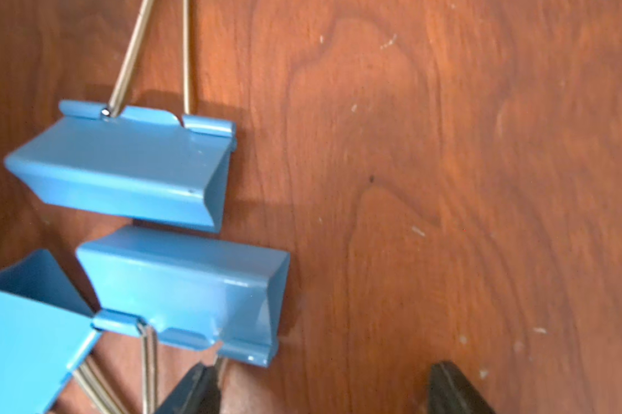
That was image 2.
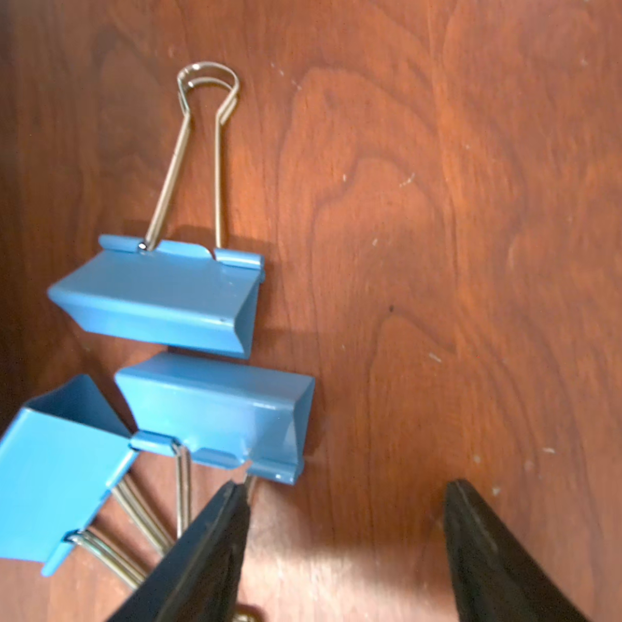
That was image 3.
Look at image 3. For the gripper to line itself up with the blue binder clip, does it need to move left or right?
left
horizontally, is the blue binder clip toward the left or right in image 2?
left
